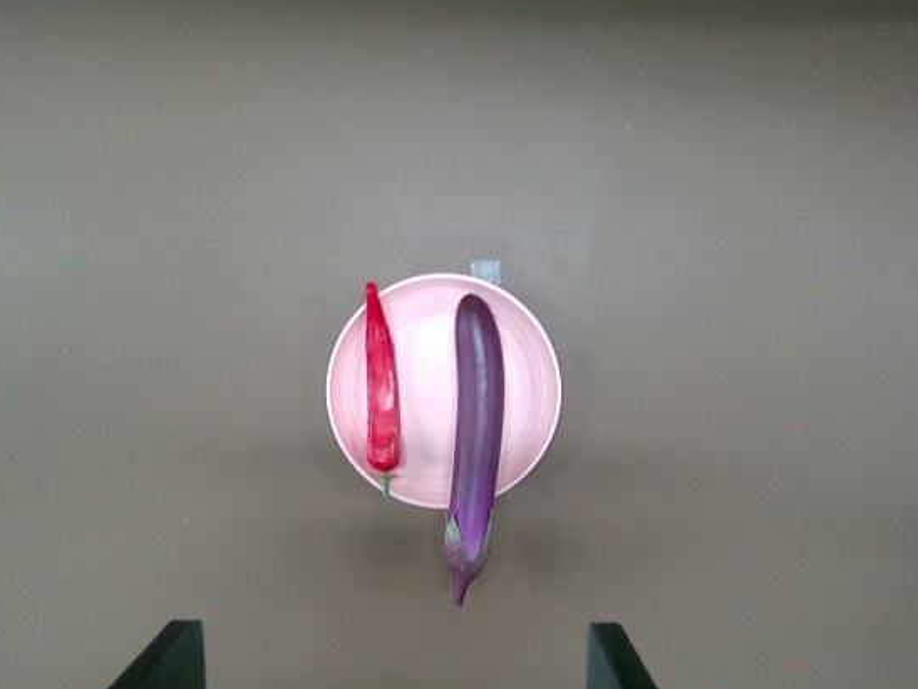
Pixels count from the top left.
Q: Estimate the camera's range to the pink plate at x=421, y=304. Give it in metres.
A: 0.56
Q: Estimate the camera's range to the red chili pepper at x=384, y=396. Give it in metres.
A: 0.55
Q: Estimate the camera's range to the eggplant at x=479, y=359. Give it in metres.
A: 0.52
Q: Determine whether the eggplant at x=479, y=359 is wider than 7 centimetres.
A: No
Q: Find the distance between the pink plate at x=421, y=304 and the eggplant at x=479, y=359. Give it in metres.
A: 0.08
